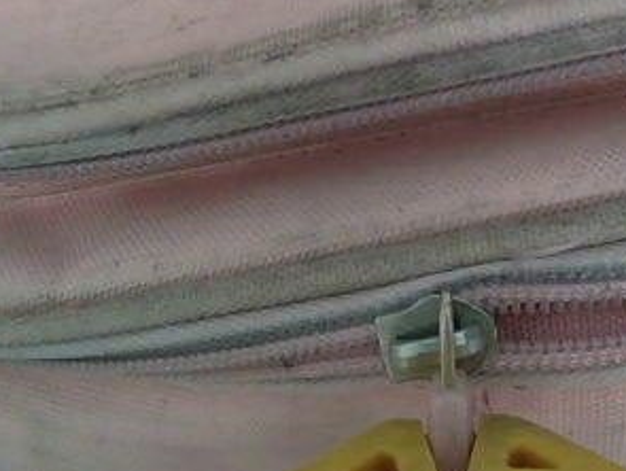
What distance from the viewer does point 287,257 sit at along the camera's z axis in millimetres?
124

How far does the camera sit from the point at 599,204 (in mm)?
112

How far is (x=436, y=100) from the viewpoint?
0.116 meters

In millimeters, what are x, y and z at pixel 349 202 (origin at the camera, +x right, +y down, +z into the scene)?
(6, -5, 122)

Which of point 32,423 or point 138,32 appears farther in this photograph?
point 32,423

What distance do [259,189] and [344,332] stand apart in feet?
0.082

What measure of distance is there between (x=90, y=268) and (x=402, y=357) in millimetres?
51

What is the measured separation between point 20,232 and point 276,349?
0.046 m

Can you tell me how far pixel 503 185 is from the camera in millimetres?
115

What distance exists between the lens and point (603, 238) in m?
0.112

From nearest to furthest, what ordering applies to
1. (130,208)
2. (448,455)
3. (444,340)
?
(448,455) < (444,340) < (130,208)

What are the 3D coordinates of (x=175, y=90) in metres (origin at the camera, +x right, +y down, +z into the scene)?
(-0.019, -0.021, 0.119)

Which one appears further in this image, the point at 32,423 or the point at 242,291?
the point at 32,423

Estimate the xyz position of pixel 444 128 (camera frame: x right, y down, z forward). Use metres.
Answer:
(0.019, -0.016, 0.120)

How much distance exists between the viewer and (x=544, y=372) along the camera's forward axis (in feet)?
0.392

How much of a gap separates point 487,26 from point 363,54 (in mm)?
17

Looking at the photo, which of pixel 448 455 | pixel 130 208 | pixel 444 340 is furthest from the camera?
pixel 130 208

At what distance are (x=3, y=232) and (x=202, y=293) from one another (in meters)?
0.037

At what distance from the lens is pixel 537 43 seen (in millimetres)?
110

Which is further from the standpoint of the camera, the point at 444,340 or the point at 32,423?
the point at 32,423

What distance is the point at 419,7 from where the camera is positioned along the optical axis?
0.112 m

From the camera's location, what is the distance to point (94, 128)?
12.4cm
